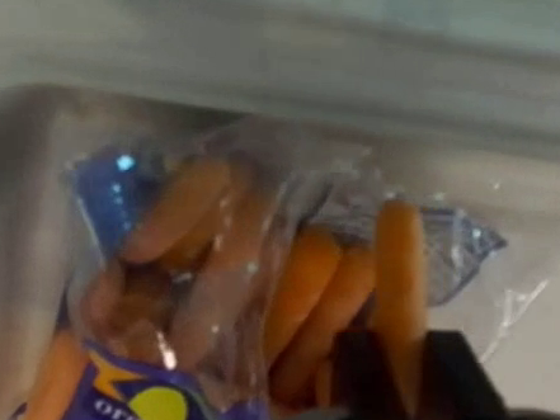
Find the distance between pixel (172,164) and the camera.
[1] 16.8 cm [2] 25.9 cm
[1]
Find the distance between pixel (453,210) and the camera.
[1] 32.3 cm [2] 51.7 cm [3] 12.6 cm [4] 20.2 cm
[4]
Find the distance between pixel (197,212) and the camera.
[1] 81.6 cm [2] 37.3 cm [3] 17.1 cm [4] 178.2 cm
[3]
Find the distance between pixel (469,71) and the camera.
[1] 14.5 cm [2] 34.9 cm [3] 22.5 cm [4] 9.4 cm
[1]
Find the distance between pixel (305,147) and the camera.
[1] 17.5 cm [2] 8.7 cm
[1]
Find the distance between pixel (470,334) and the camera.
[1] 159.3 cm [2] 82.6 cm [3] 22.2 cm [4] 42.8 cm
[3]
